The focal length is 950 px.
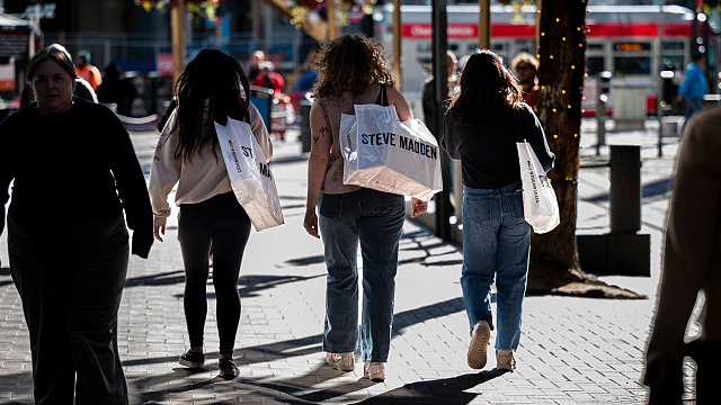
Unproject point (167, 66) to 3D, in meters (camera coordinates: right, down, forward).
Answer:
(-6.06, -4.26, 29.84)

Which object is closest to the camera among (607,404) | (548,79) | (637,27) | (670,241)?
(670,241)

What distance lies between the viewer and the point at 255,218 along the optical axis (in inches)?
186

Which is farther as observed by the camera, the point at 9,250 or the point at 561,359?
the point at 561,359

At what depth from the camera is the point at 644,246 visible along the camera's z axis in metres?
8.18

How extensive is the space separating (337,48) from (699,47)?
1916 centimetres

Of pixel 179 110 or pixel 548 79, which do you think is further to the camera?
pixel 548 79

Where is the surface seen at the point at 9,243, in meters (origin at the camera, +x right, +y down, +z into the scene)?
(-1.44, 0.17, 3.91)

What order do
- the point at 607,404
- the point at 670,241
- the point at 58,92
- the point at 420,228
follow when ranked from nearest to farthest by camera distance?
the point at 670,241
the point at 58,92
the point at 607,404
the point at 420,228

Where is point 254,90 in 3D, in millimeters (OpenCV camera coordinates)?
(-1821, -1918, 16266)

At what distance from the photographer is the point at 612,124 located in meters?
26.3

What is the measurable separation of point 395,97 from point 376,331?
3.95ft

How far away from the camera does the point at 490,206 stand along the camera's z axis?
5066 millimetres

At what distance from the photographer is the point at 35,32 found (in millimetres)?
17750

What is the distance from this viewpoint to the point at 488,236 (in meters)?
5.11

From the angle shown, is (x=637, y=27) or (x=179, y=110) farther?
(x=637, y=27)

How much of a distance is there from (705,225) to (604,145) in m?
16.9

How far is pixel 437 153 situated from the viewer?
489cm

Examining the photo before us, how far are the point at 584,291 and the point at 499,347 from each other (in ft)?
7.14

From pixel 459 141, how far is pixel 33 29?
13968 mm

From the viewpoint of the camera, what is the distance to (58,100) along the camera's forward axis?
3.75 m

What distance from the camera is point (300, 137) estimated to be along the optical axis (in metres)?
19.1

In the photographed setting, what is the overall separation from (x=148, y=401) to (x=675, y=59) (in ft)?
89.0
